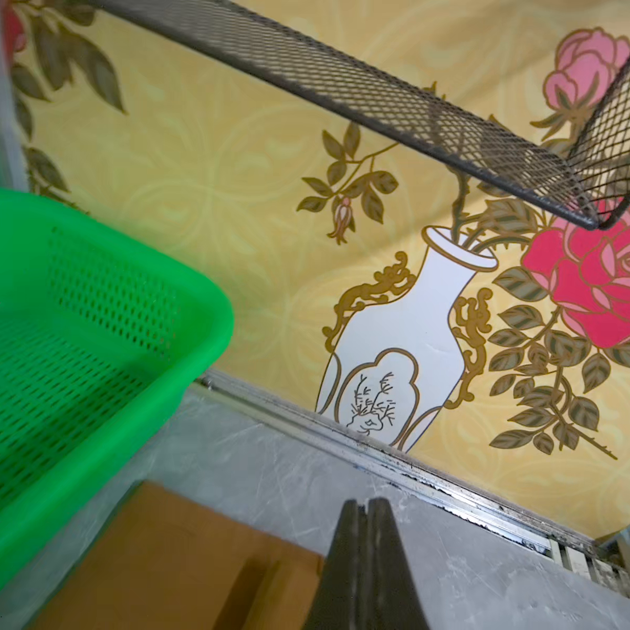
- Would you say the green plastic basket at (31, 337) is less than 20 cm from the gripper's fingertips? (yes/no)
- No
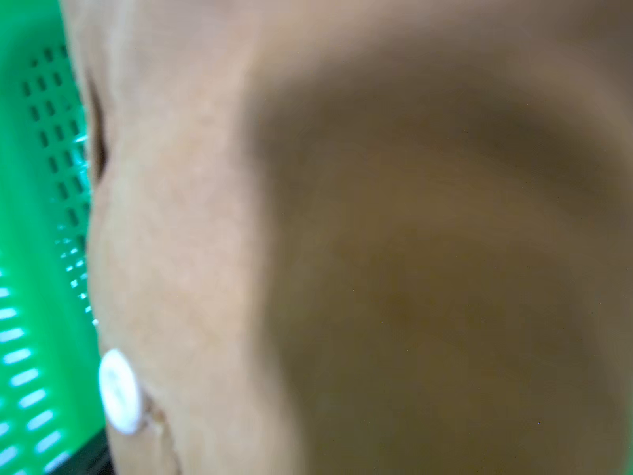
- Would you say the pale button is less than 10 cm from the gripper's fingertips? (yes/no)
- Yes
